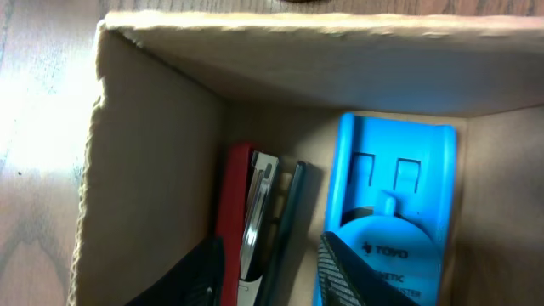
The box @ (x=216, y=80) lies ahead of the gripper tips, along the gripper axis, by 0.03 metres.
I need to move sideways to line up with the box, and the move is 0.02 metres left.
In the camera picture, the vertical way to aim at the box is up.
